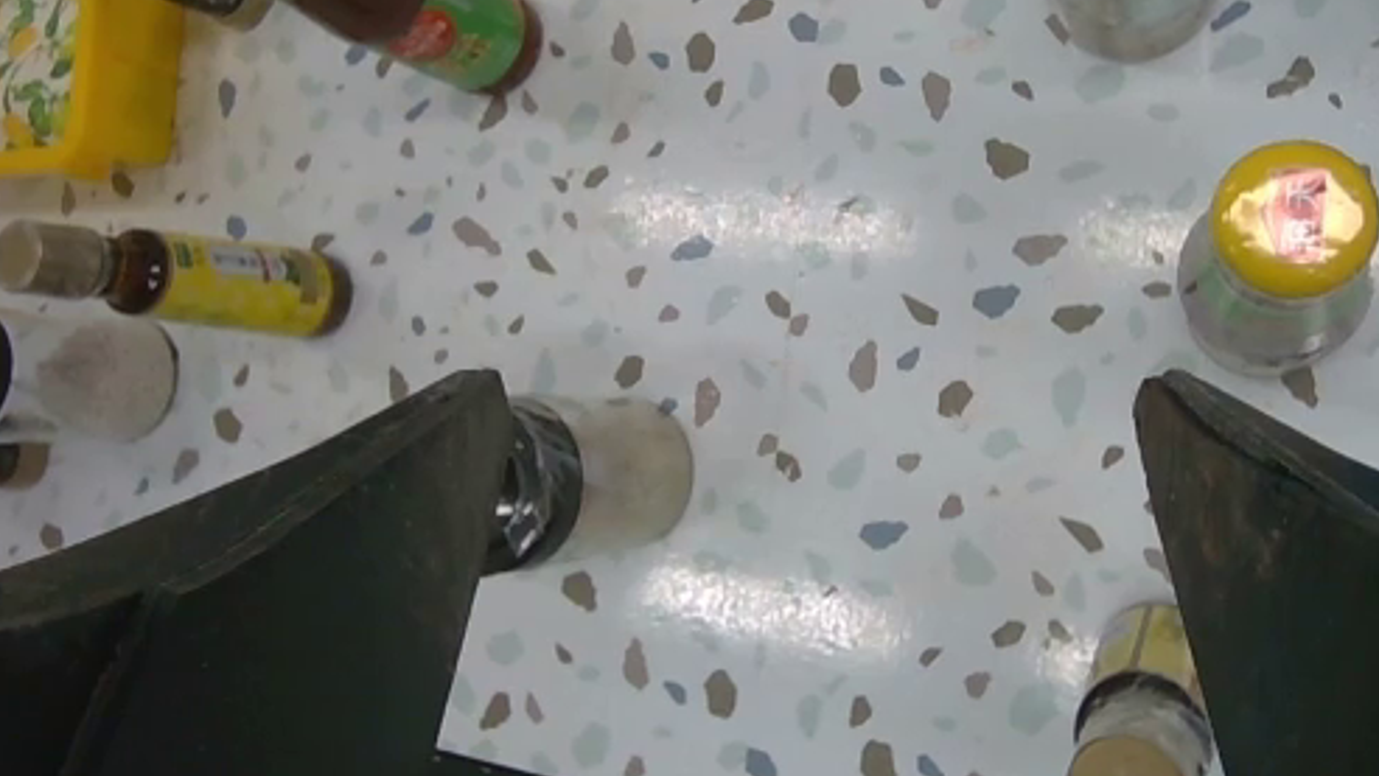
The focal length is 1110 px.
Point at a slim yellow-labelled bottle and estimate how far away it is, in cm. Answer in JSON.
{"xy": [172, 275], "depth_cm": 45.3}
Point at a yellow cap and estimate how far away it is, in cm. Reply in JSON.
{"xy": [1293, 217], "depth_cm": 22.4}
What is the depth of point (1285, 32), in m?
0.412
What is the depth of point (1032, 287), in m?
0.432
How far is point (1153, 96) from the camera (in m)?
0.426
